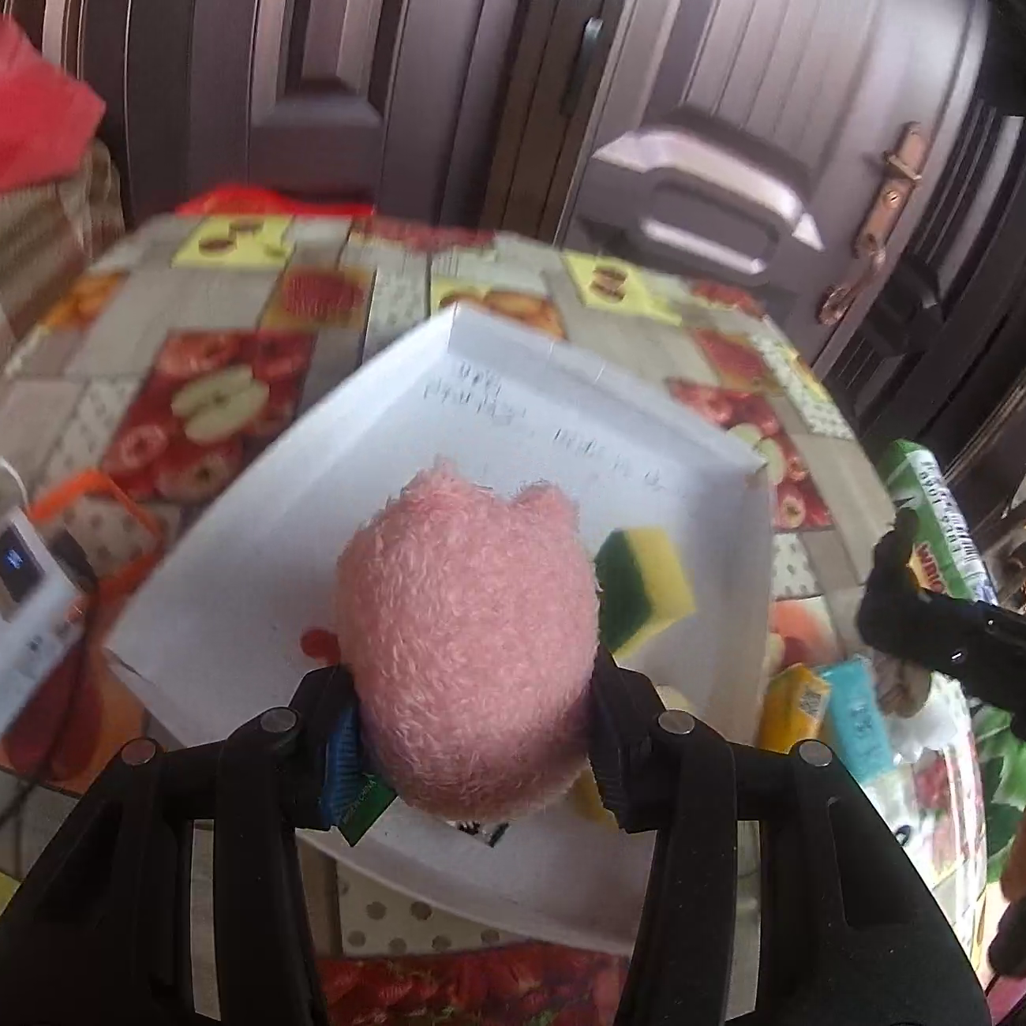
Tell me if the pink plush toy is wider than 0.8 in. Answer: Yes
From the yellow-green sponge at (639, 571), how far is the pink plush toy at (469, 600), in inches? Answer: 4.9 in
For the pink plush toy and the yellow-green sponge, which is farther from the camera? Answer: The yellow-green sponge
